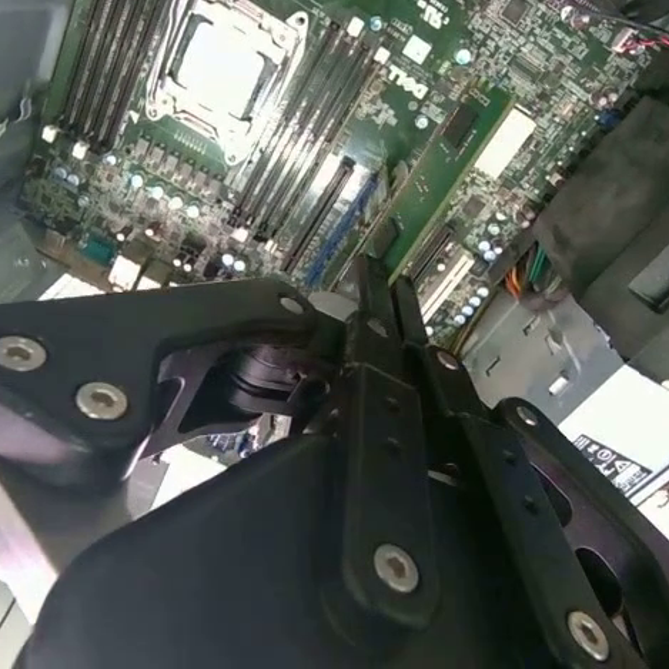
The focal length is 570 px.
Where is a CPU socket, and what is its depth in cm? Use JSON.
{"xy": [226, 59], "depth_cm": 33.4}
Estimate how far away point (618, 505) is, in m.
0.102
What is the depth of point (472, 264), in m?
0.397
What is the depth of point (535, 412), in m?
0.122
